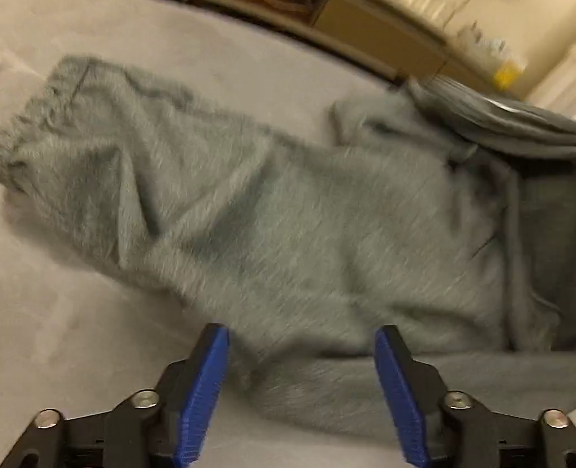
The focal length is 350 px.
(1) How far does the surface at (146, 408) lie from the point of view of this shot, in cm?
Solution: I'd estimate 6.9cm.
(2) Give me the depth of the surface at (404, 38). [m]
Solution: Its depth is about 1.356m.
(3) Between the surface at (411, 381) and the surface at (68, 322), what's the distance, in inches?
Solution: I get 7.4in.
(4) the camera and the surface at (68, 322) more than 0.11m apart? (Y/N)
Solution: Y.
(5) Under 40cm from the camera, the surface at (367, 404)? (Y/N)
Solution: Y.
